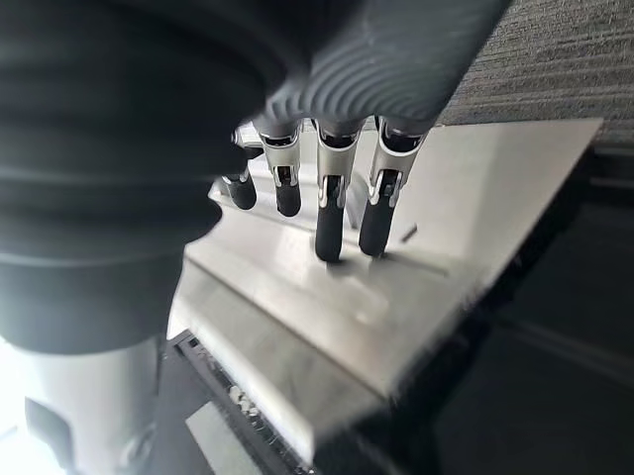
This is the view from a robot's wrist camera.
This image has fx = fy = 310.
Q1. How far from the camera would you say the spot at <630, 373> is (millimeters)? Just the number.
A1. 101

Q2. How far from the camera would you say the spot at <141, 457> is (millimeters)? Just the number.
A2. 83

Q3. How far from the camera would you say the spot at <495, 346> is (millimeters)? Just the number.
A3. 125

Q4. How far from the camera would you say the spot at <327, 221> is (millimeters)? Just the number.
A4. 130

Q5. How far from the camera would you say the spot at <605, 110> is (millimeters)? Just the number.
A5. 440

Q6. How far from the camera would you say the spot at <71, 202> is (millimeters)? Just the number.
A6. 41

